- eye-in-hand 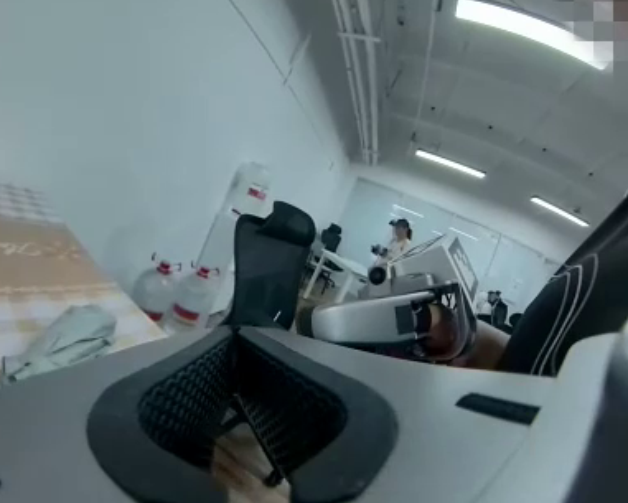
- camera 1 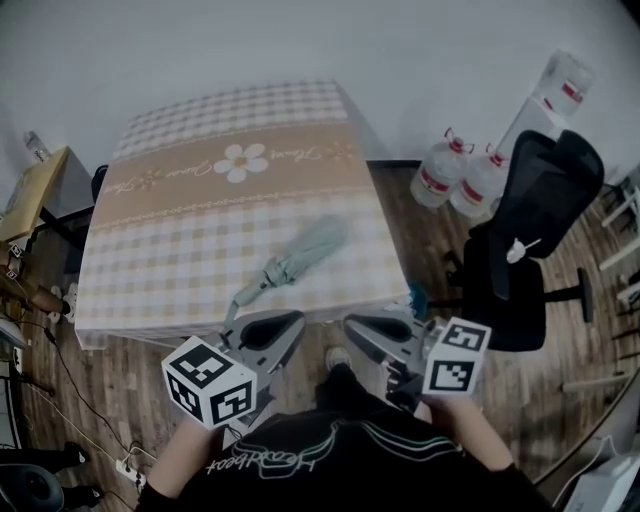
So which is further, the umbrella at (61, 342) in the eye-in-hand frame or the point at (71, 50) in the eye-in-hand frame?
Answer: The point at (71, 50) in the eye-in-hand frame.
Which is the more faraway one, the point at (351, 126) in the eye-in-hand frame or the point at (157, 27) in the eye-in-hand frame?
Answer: The point at (351, 126) in the eye-in-hand frame.
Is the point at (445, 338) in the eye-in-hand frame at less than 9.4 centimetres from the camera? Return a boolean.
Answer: False
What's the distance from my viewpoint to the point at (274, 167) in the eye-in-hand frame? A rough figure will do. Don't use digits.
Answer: Two hundred thirty-four centimetres.
